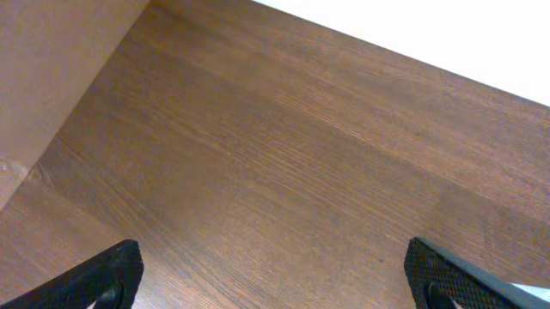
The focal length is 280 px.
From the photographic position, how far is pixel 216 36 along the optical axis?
46.6cm

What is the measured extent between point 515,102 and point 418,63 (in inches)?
5.30

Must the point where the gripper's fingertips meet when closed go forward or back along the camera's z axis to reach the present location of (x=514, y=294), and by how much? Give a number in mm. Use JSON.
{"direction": "back", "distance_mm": 37}

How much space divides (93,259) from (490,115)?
45.7 cm

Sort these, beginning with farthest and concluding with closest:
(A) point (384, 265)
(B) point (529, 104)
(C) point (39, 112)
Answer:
(C) point (39, 112)
(B) point (529, 104)
(A) point (384, 265)

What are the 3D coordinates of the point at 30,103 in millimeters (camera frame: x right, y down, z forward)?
(-357, -75, 400)

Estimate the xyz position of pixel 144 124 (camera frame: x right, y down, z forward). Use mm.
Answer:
(-208, -49, 440)

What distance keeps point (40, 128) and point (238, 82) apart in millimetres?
315

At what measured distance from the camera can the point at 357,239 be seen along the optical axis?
0.354 meters

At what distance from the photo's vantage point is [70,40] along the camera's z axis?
16.21 inches

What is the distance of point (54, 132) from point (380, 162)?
51.2 cm

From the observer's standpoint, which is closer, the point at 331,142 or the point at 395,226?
the point at 395,226

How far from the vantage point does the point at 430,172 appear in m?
0.363

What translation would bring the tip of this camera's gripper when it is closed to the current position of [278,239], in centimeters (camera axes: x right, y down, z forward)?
(0.3, 7.7, 27.2)

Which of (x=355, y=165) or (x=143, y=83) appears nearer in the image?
(x=355, y=165)

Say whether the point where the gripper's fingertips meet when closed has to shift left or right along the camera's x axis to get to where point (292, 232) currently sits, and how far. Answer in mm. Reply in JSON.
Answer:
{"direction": "right", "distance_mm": 22}

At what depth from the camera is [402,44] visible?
15.58 inches

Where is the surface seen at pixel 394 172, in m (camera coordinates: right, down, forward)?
(0.156, 0.024, 0.369)

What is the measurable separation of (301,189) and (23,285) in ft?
1.376

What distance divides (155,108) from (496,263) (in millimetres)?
511

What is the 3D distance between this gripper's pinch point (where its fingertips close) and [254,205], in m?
0.291

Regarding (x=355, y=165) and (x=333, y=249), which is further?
(x=355, y=165)

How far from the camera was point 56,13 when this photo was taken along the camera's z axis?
379mm

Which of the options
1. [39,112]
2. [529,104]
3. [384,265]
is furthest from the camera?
[39,112]

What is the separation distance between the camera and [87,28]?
1.399 feet

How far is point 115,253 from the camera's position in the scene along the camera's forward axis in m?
0.081

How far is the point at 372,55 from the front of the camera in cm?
41.8
